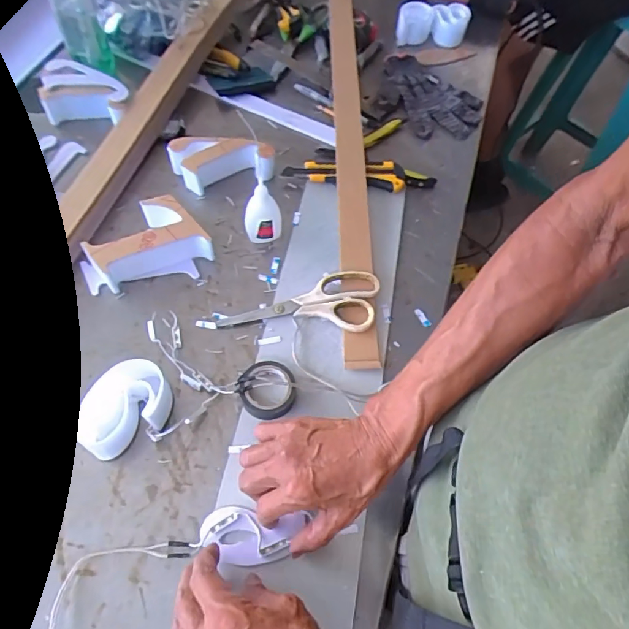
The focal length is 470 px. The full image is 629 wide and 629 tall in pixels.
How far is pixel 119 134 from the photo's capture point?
0.676 meters

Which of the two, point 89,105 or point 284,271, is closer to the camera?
point 284,271

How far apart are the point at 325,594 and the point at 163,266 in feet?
1.267

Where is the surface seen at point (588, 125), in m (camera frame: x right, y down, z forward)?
(1.402, -0.963, 2.417)

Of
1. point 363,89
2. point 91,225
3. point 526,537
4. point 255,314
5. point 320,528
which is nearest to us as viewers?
point 526,537

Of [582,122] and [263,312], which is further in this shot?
[582,122]

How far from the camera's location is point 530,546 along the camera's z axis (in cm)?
23.2

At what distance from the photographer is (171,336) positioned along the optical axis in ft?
1.730

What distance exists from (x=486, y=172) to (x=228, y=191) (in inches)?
46.10

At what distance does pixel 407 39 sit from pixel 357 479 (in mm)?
791

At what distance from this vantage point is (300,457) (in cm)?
37.8

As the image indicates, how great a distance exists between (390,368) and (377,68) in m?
0.554

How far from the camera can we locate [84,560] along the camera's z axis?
0.413m

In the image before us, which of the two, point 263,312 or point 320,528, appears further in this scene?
point 263,312

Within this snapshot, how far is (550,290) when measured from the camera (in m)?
0.350

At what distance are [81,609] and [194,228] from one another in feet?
1.266

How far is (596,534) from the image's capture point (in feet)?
0.659

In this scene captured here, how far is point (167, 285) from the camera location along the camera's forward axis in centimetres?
57.1

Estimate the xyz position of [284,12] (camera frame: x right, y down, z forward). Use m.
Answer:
(-0.051, -0.509, 0.798)

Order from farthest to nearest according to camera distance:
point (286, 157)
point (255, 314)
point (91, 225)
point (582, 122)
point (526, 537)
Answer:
point (582, 122) → point (286, 157) → point (91, 225) → point (255, 314) → point (526, 537)

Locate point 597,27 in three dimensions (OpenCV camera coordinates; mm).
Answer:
(693, -703, 1158)

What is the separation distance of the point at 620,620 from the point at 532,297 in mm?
218

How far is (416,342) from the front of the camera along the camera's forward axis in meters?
0.542
